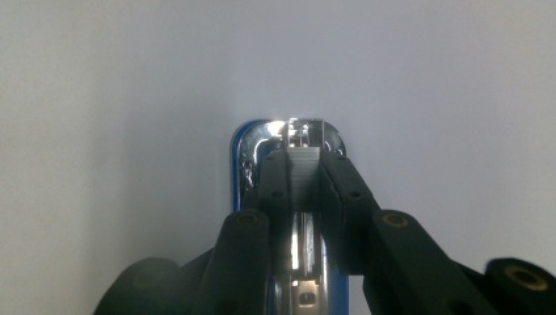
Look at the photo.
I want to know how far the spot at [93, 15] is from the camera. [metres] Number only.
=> 0.144
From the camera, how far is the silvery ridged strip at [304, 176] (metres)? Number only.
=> 0.093
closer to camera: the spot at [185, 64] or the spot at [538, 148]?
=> spot at [185, 64]
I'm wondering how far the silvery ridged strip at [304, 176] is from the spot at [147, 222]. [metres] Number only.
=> 0.089
